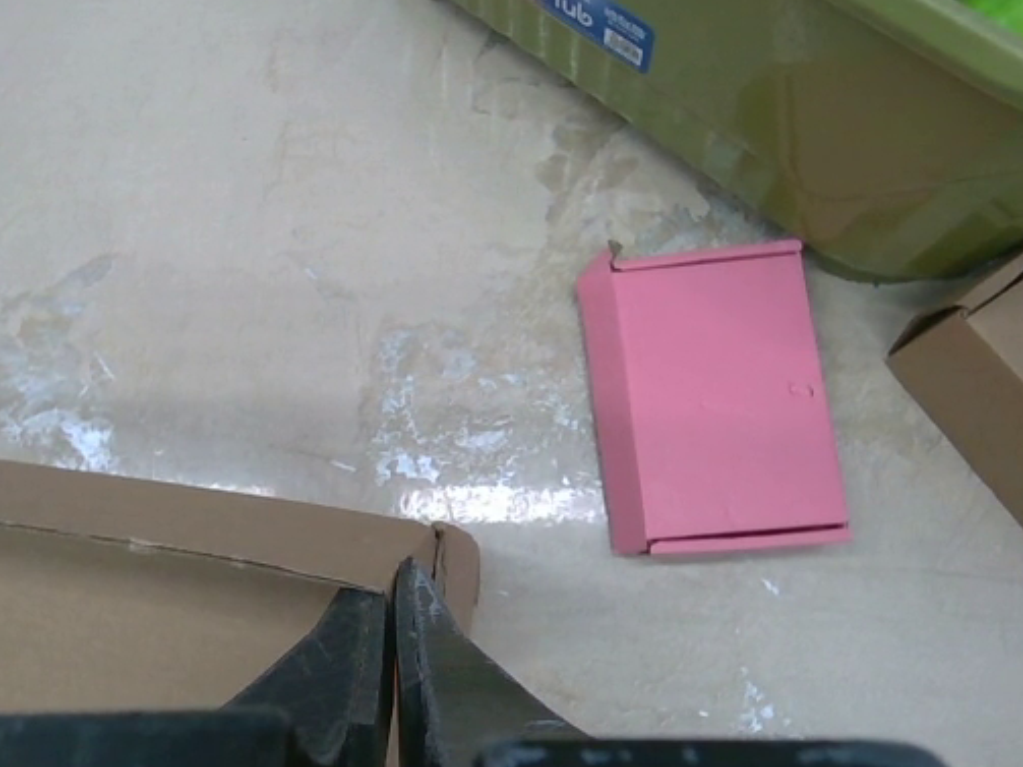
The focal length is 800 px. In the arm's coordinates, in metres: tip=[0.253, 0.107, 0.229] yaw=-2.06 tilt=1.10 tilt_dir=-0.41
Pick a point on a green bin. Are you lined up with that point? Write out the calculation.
Green bin: pixel (863, 110)
Going straight down, the gripper lands at: (471, 627)
Error right in the picture ≈ 0.137 m
Error up in the picture ≈ 0.156 m
Picture right, in the arm's axes = (cos(yaw), sin(yaw)) = (cos(-2.06), sin(-2.06)) = (-0.470, -0.883)
Picture up, in the arm's axes = (-sin(yaw), cos(yaw)) = (0.883, -0.470)
Move = error right × picture right + error up × picture up = 0.137 × (-0.470, -0.883) + 0.156 × (0.883, -0.470) = (0.073, -0.194) m
Goal = tip + move = (0.253, 0.107) + (0.073, -0.194) = (0.326, -0.087) m
Length of the move = √(0.073² + (-0.194)²) = 0.207 m
Lined up (within 0.02 m)? 0.207 ≥ 0.02, so no
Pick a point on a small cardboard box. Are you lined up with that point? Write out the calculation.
Small cardboard box: pixel (963, 359)
Going straight down, the gripper lands at: (471, 627)
Error right in the picture ≈ 0.195 m
Error up in the picture ≈ 0.098 m
Picture right, in the arm's axes = (cos(yaw), sin(yaw)) = (cos(-2.06), sin(-2.06)) = (-0.470, -0.883)
Picture up, in the arm's axes = (-sin(yaw), cos(yaw)) = (0.883, -0.470)
Move = error right × picture right + error up × picture up = 0.195 × (-0.470, -0.883) + 0.098 × (0.883, -0.470) = (-0.005, -0.218) m
Goal = tip + move = (0.253, 0.107) + (-0.005, -0.218) = (0.248, -0.111) m
Length of the move = √((-0.005)² + (-0.218)²) = 0.218 m
Lined up (within 0.02 m)? 0.218 ≥ 0.02, so no
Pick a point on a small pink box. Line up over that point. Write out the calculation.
Small pink box: pixel (718, 460)
Going straight down, the gripper lands at: (471, 627)
Error right in the picture ≈ 0.104 m
Error up in the picture ≈ 0.066 m
Picture right, in the arm's axes = (cos(yaw), sin(yaw)) = (cos(-2.06), sin(-2.06)) = (-0.470, -0.883)
Picture up, in the arm's axes = (-sin(yaw), cos(yaw)) = (0.883, -0.470)
Move = error right × picture right + error up × picture up = 0.104 × (-0.470, -0.883) + 0.066 × (0.883, -0.470) = (0.009, -0.123) m
Goal = tip + move = (0.253, 0.107) + (0.009, -0.123) = (0.262, -0.016) m
Length of the move = √(0.009² + (-0.123)²) = 0.123 m
Lined up already (within 0.02 m)? 0.123 ≥ 0.02, so no
